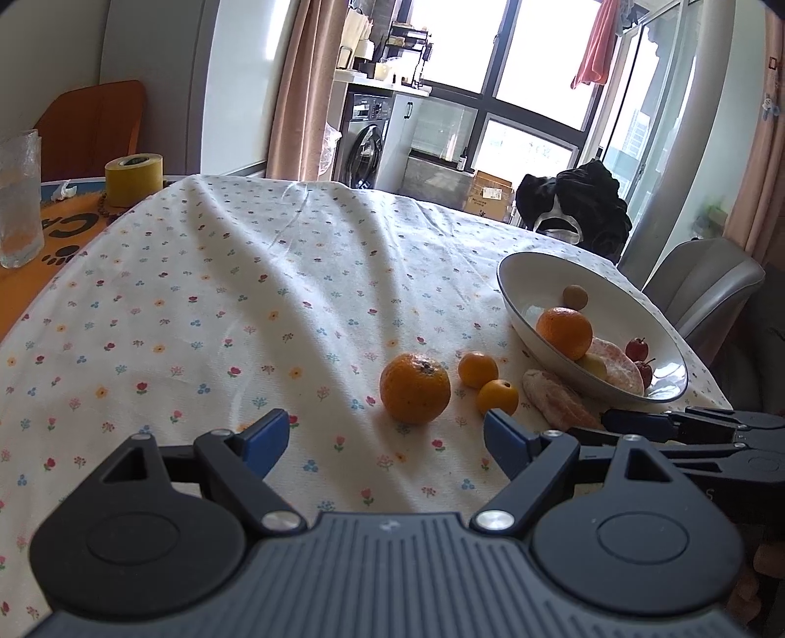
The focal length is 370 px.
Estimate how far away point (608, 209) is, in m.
1.061
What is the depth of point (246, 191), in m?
0.429
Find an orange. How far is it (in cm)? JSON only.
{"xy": [412, 384], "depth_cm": 18.7}
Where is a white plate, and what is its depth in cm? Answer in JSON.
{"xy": [533, 280], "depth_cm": 34.0}
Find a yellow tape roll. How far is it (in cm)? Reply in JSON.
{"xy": [135, 178], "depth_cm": 33.4}
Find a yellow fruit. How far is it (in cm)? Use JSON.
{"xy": [478, 368], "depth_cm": 22.7}
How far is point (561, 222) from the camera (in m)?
1.145
